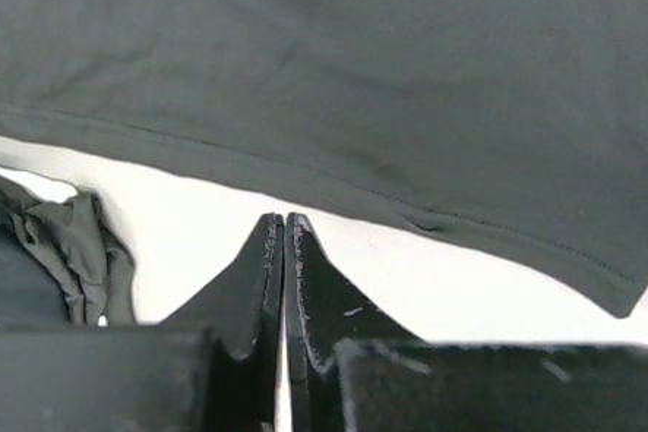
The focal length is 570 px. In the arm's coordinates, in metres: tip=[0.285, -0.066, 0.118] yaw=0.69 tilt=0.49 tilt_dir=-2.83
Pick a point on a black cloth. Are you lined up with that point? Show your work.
Black cloth: at (451, 24)
Going straight down, the gripper lands at: (406, 52)
Error right in the picture ≈ 0.014 m
Error up in the picture ≈ 0.014 m
Picture right, in the arm's axes = (cos(yaw), sin(yaw)) = (cos(0.69), sin(0.69)) = (0.771, 0.637)
Picture up, in the arm's axes = (-sin(yaw), cos(yaw)) = (-0.637, 0.771)
Move = error right · picture right + error up · picture up = 0.014 · (0.771, 0.637) + 0.014 · (-0.637, 0.771) = (0.002, 0.020) m
Target = tip + move = (0.285, -0.066) + (0.002, 0.020) = (0.287, -0.046) m
Length of the move = √(0.002² + 0.020²) = 0.02010 m
Lined up (within 0.02 m)? 0.02010 ≥ 0.02, so no
